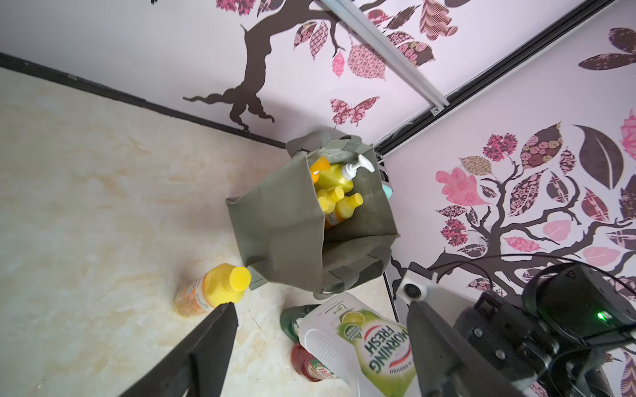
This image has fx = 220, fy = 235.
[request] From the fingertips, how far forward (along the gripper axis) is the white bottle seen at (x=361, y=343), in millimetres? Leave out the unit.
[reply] 71
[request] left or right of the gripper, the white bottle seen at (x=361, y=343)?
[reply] right
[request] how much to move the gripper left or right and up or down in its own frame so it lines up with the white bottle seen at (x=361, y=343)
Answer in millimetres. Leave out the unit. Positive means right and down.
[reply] (41, 141)
